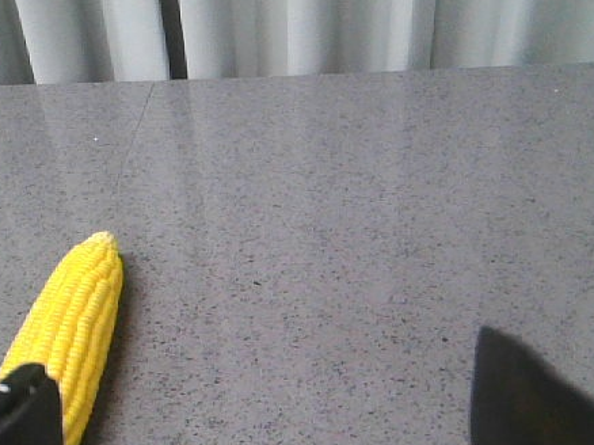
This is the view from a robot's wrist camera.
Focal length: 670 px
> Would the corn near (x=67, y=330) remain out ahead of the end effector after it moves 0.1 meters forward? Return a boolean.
true
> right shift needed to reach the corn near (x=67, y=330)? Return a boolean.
false
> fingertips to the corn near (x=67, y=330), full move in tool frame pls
0.106 meters left, 0.107 meters down, 0.215 meters forward
